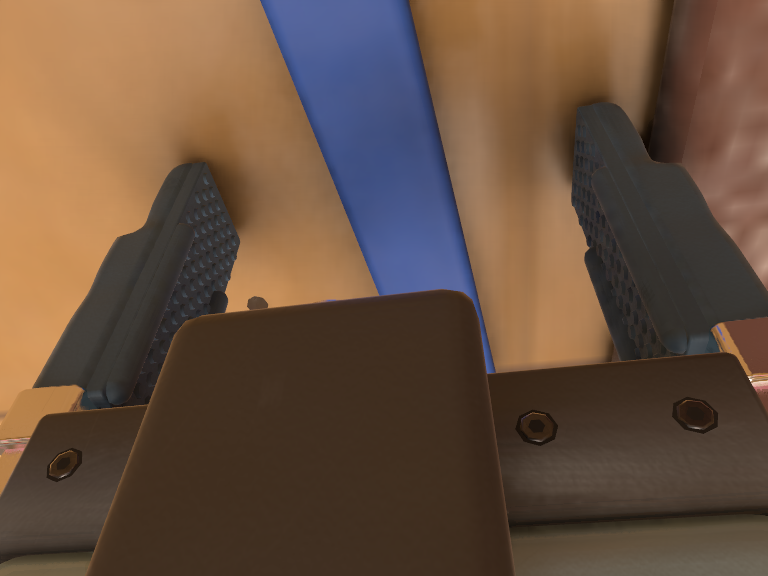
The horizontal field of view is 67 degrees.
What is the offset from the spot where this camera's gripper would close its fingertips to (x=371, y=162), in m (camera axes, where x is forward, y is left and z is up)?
(-0.012, 0.005, 0.002)

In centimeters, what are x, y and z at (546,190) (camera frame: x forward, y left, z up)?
(16.1, -4.5, 2.7)

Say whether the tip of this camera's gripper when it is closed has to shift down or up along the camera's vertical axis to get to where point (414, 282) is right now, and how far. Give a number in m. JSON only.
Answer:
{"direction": "down", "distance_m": 0.028}

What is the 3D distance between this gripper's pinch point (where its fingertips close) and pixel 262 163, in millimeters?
36

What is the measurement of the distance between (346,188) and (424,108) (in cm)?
2.9

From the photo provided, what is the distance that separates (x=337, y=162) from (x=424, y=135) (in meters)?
0.023

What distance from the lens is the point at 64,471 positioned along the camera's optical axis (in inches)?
2.94

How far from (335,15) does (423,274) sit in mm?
77

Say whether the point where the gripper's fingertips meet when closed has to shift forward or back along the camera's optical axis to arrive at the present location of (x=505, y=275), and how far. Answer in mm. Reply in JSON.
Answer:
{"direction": "forward", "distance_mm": 29}

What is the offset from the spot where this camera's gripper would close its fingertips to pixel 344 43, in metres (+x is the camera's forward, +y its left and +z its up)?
(-0.032, 0.011, 0.023)

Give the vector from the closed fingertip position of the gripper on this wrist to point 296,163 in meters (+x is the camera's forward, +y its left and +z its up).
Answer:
(0.001, 0.026, 0.005)

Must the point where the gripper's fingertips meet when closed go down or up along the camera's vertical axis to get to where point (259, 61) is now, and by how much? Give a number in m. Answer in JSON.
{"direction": "up", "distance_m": 0.025}

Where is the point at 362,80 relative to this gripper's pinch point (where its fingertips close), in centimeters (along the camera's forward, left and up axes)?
(-2.6, 0.7, 1.7)

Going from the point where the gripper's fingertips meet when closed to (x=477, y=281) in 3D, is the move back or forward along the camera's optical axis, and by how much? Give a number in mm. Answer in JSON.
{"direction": "forward", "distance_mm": 31}

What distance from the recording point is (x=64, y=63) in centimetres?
13.8

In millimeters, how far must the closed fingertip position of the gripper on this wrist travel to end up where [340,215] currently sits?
21

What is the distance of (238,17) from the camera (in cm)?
13.0

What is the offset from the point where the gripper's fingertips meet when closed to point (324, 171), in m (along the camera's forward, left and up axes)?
(0.002, 0.019, 0.003)

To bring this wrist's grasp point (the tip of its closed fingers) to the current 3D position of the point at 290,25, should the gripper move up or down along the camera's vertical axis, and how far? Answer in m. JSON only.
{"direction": "up", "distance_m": 0.026}

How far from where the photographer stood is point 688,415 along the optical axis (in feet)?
0.215
